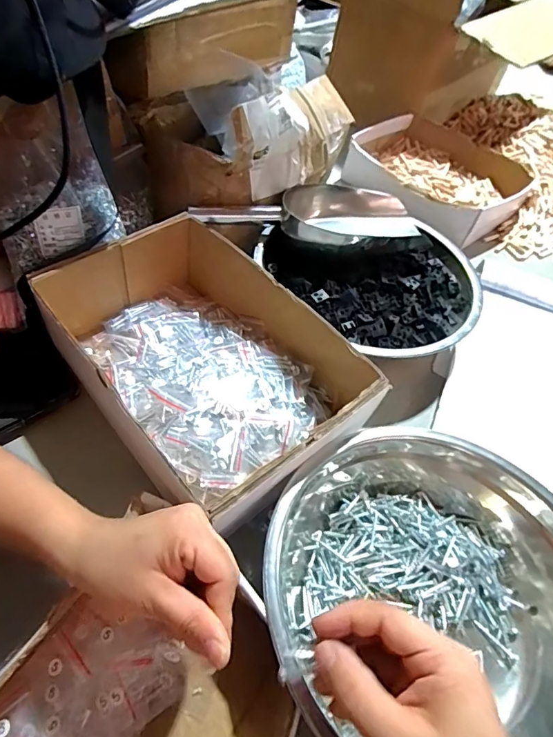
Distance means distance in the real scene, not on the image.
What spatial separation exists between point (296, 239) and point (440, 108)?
18.26 inches

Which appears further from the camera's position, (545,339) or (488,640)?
(545,339)

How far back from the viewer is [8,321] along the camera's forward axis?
0.456 m

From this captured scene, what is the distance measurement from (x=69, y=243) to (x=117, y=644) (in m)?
0.357

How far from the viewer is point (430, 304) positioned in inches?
19.83

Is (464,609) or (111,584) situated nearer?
(111,584)

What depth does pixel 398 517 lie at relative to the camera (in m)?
0.408

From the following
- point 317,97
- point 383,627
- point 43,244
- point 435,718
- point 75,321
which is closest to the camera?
point 435,718

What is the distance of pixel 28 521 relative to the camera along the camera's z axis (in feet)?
0.880

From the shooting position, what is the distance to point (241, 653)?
1.099 ft

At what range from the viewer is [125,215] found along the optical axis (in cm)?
50.5

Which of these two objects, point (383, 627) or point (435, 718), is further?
point (383, 627)

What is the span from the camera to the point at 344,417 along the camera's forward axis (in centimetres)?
36.1

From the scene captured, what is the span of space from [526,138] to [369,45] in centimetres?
29.7

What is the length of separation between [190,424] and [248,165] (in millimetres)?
286

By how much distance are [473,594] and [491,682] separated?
0.059 meters

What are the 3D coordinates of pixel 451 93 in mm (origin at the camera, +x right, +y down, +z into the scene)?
(279, -459, 783)

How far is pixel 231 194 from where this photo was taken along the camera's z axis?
19.61 inches

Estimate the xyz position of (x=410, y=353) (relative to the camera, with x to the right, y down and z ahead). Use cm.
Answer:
(12.6, -1.6, 46.0)

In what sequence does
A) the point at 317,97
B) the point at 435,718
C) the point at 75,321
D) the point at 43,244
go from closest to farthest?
the point at 435,718, the point at 43,244, the point at 75,321, the point at 317,97

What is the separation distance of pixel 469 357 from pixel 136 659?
44.7 cm

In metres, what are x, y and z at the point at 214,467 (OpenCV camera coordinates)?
(-0.054, 0.081, 0.361)

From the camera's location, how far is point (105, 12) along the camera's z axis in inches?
14.56
